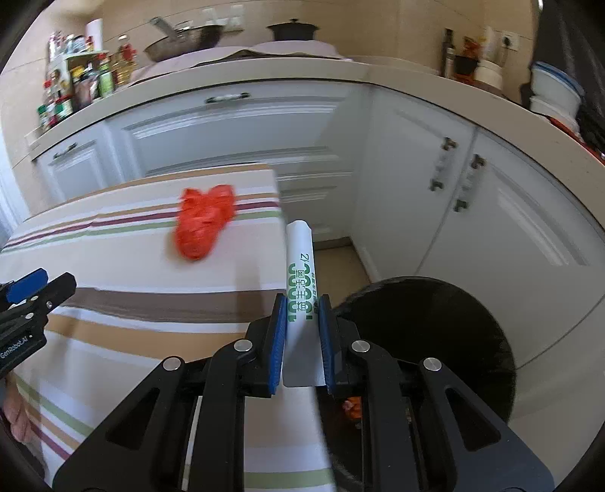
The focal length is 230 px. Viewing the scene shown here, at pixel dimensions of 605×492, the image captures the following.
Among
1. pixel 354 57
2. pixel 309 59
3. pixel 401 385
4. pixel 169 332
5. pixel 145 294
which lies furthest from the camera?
pixel 354 57

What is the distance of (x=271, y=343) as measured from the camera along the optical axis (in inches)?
3.11

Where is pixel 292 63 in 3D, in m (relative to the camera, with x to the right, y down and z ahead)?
(-0.029, -0.474, 0.475)

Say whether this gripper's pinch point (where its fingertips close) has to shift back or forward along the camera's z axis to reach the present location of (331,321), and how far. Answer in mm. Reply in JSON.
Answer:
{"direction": "back", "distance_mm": 36}

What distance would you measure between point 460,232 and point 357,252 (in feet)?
2.104

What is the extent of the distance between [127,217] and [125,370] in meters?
0.224

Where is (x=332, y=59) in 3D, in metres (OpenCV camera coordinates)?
(0.080, -0.502, 0.485)

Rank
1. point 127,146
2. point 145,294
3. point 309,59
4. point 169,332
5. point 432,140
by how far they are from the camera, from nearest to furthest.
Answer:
point 169,332 → point 145,294 → point 432,140 → point 309,59 → point 127,146

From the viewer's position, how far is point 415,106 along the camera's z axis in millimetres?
424

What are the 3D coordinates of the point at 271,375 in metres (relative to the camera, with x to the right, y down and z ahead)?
(-0.010, 0.042, 0.066)

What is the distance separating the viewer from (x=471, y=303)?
0.253 meters

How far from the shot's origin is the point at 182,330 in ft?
0.504

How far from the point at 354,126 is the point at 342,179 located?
20.0cm

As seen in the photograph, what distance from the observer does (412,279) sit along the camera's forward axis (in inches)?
10.88

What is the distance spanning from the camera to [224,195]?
9.21 inches

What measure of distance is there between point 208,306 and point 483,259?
0.435m

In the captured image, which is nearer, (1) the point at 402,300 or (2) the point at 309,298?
(2) the point at 309,298

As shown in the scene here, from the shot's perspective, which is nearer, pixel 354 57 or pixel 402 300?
pixel 402 300

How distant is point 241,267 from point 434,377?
0.176m

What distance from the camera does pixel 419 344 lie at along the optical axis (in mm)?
313

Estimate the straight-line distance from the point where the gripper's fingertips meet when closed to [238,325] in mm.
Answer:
63

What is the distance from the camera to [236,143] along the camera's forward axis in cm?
62.2

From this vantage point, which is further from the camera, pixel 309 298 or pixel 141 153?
pixel 141 153

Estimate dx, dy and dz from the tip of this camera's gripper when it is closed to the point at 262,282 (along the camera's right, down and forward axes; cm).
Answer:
(-3.5, -0.5, 6.1)

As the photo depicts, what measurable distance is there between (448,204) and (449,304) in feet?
0.765

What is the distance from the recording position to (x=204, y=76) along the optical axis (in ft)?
1.465

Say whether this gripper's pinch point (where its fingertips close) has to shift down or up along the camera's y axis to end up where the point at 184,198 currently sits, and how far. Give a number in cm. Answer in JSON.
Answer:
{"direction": "up", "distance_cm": 8.1}
